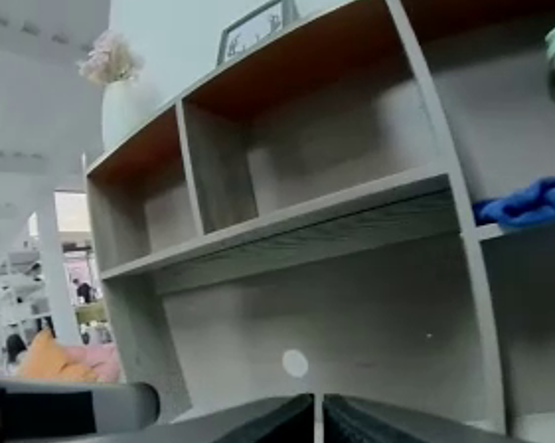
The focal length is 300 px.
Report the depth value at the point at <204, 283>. From the lens, the point at <204, 283> is about 55.3cm away.
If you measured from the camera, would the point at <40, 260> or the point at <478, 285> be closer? Weighing the point at <40, 260> against the point at <478, 285> for camera distance, the nearer is the point at <478, 285>.
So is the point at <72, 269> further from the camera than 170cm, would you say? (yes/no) yes
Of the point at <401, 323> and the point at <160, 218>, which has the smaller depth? Of the point at <401, 323> and the point at <160, 218>, the lower depth value goes to the point at <401, 323>.
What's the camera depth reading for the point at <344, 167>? The point at <344, 167> appears at a camera distance of 42.3cm.
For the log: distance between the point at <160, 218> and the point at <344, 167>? Measured point to point, the point at <160, 218> and the point at <344, 167> are 41.8cm apart.
